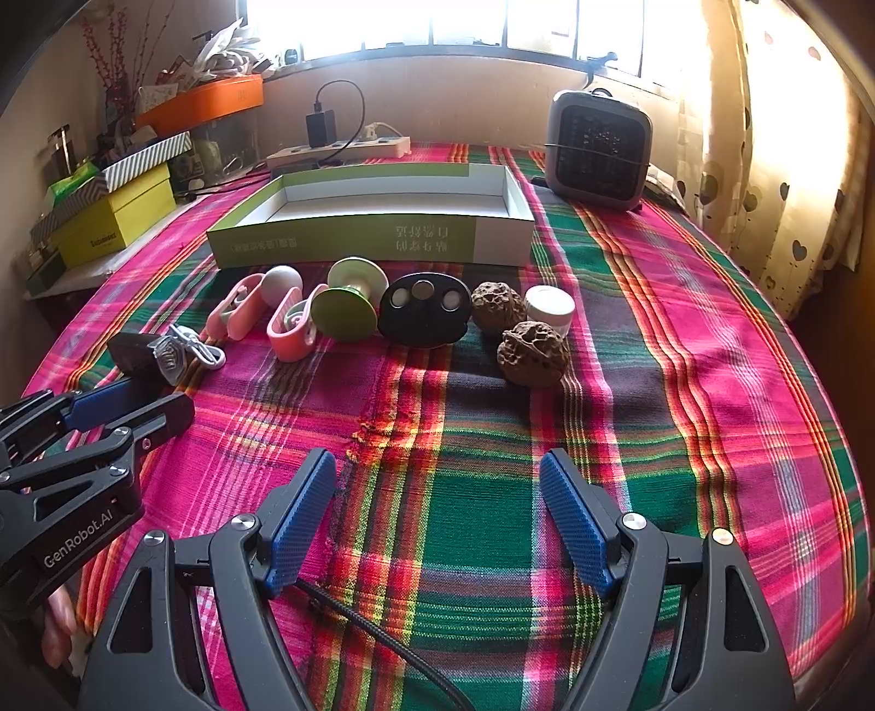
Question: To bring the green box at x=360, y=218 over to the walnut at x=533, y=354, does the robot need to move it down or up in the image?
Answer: down

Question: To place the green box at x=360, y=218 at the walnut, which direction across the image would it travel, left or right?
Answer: right

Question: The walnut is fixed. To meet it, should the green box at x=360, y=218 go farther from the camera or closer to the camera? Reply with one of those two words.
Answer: closer

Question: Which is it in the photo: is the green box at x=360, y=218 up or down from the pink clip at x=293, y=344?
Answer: up

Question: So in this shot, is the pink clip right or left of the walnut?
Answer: left

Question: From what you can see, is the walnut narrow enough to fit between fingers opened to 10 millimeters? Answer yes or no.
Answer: No.

